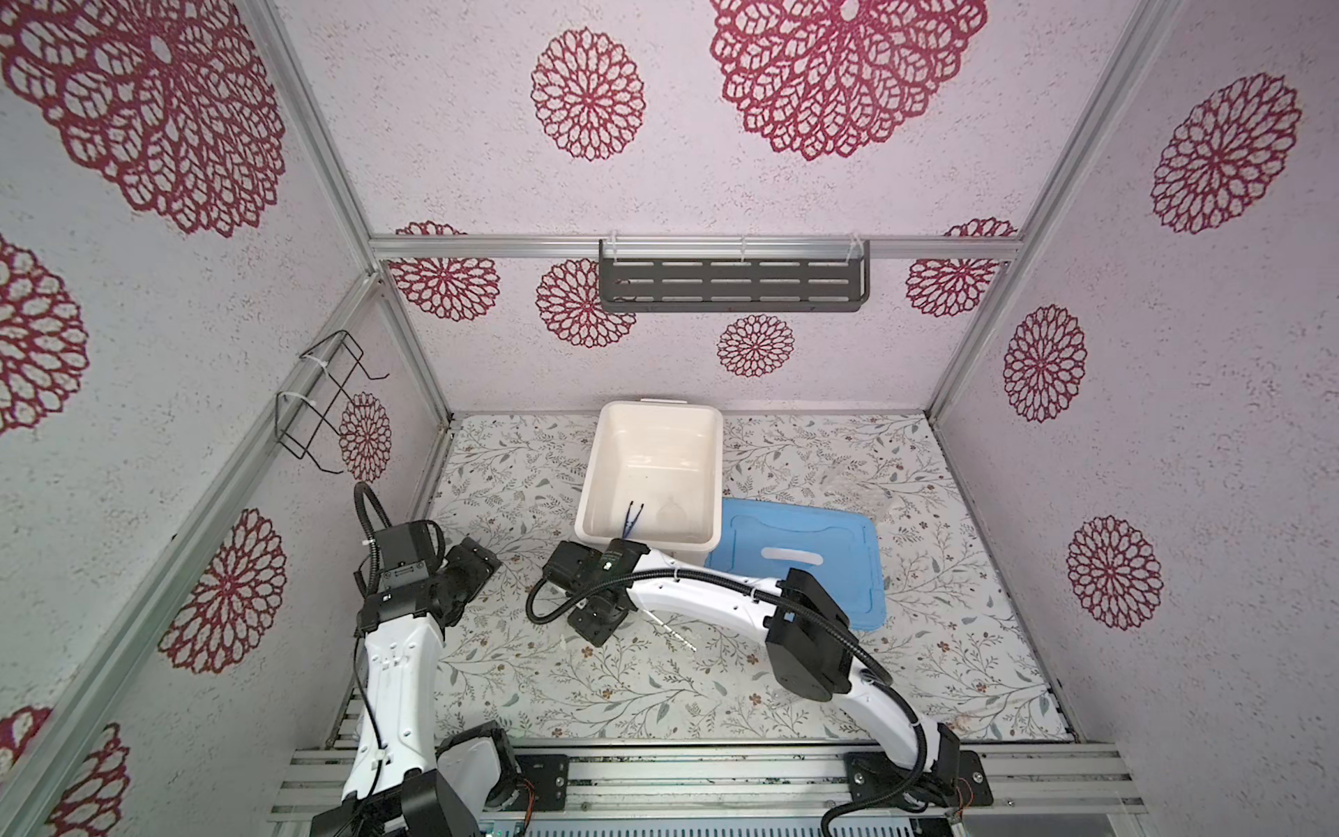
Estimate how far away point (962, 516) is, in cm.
106.5
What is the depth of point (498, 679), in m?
0.85
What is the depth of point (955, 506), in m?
1.08
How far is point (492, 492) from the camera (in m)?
1.10
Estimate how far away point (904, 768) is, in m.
0.65
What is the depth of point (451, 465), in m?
1.15
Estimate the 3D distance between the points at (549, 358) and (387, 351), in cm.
32.4
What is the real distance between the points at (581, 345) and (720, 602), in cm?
74.8
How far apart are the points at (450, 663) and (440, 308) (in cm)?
68.9
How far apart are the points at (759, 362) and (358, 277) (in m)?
0.82
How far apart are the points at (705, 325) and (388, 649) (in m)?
0.85
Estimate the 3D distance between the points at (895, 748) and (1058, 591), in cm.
50.2
